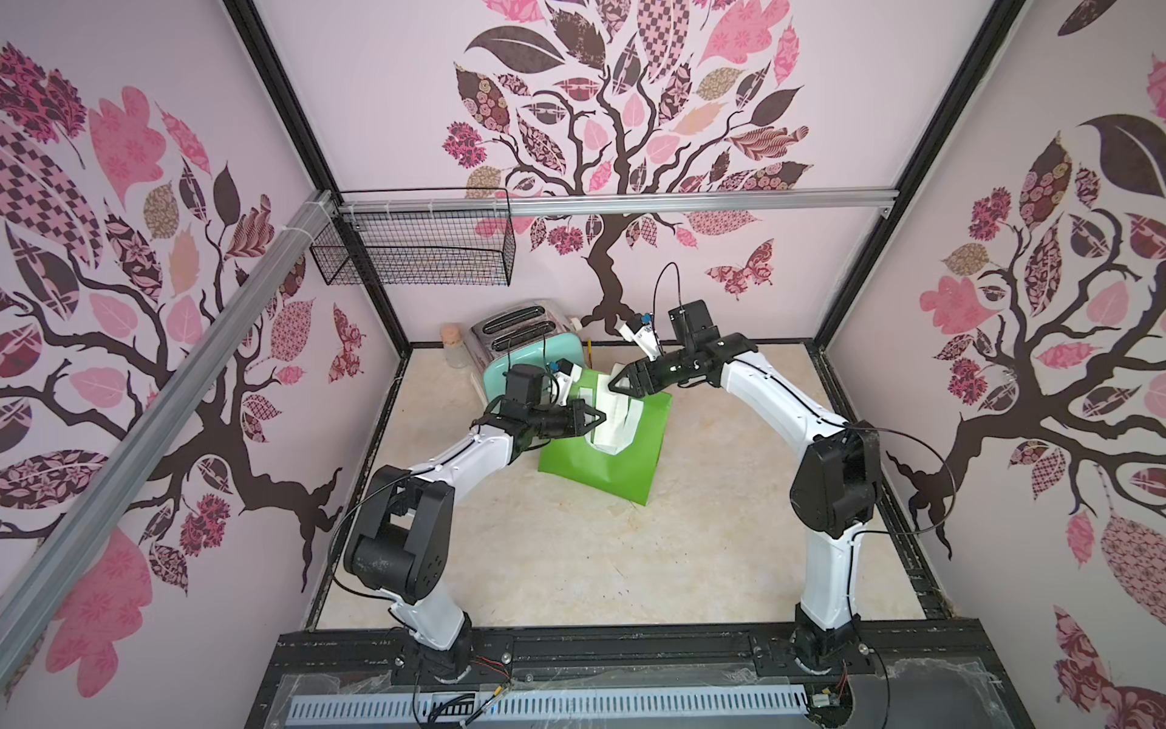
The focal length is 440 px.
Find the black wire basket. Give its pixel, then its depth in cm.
(352, 248), 97.8 cm
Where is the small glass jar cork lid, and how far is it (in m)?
(453, 334), 1.105 m
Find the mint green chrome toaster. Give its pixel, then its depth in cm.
(538, 332), 100.4 cm
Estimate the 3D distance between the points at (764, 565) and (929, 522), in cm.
36.4
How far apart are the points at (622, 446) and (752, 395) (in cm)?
31.3
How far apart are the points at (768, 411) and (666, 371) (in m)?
0.216
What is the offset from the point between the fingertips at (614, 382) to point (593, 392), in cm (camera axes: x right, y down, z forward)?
-4.3, 1.9, 0.0
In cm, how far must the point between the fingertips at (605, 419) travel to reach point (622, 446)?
6.3
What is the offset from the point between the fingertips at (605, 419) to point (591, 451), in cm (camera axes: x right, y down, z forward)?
-2.7, 6.4, 0.1
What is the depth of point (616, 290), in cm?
116.2
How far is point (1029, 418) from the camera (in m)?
0.678
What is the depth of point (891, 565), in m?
0.856
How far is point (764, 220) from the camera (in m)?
1.013
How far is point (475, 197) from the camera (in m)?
0.945
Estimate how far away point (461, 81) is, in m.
0.778
